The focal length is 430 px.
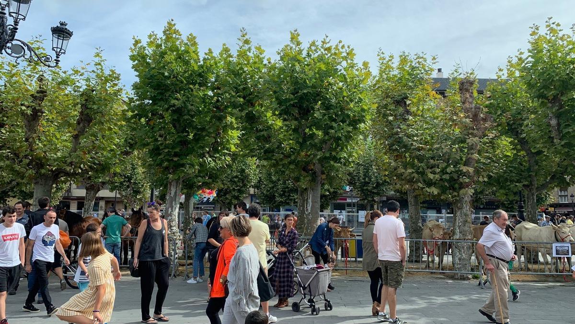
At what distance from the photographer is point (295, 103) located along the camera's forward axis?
40.6 feet

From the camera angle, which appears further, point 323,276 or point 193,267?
point 193,267

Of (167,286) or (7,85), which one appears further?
(7,85)

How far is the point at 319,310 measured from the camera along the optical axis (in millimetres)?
7684

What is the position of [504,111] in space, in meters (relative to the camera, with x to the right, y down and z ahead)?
(8.28, -1.94, 16.33)

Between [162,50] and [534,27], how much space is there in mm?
12332

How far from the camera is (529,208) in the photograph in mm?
17016

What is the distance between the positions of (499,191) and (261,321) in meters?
16.8

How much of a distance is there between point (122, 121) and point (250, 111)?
13.0 ft

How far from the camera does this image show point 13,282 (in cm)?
686

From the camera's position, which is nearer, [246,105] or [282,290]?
[282,290]

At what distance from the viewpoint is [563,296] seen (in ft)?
32.7

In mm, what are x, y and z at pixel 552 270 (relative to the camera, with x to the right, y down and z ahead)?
(7726, 3146, 12477)

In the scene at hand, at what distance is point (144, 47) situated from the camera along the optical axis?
12.3 m

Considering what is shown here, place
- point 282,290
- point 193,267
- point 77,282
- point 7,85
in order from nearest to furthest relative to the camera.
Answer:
point 77,282, point 282,290, point 193,267, point 7,85

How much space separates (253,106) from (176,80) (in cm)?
237

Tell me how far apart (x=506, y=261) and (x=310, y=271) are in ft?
10.8

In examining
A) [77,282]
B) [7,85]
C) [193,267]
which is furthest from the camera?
[7,85]

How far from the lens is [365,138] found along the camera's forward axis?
14539mm

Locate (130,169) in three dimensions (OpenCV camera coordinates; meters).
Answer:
(-15.31, 0.70, 41.59)

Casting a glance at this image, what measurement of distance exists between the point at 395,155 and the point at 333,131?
11.8ft

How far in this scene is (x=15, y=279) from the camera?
6879mm

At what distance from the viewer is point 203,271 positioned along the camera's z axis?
36.9ft
